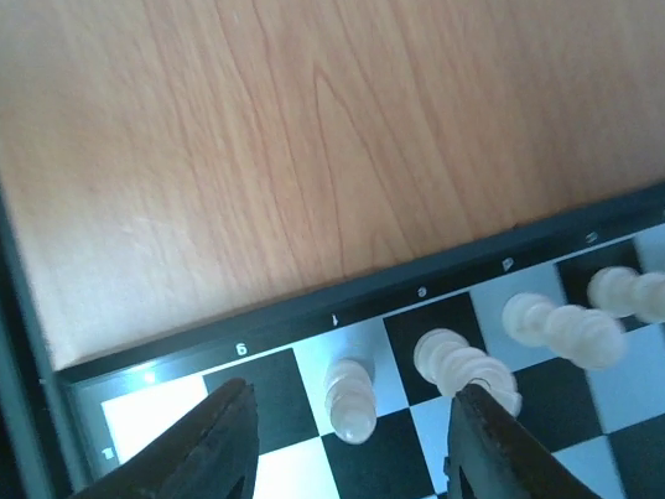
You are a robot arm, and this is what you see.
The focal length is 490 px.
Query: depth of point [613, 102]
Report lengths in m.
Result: Roughly 0.183 m from the viewpoint.
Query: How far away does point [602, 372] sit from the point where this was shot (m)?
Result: Close to 0.166 m.
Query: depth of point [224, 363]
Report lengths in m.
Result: Looks like 0.163 m.
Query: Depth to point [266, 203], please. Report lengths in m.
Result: That's 0.180 m.
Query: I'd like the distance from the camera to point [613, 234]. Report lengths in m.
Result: That's 0.166 m.
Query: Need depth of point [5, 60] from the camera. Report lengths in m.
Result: Estimated at 0.177 m.
